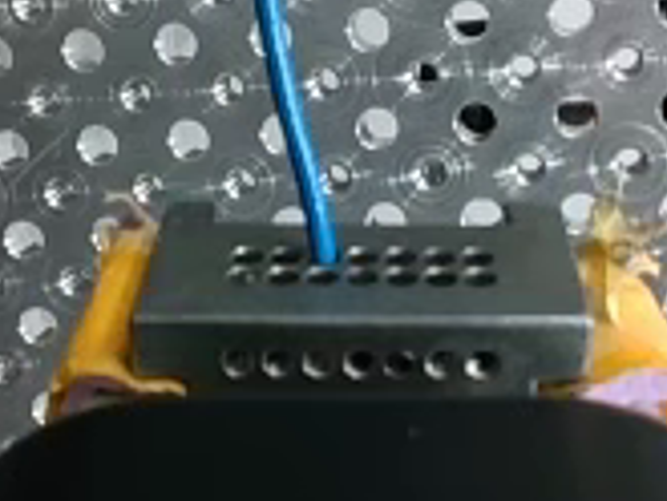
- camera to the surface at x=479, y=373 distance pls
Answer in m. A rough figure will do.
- 0.12 m
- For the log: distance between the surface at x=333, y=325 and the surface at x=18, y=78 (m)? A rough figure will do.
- 0.16 m
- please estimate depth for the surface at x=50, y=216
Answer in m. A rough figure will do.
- 0.26 m
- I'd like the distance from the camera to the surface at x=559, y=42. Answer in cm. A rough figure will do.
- 23 cm
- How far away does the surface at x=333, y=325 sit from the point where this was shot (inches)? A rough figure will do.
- 4 in
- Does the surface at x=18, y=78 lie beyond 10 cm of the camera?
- Yes
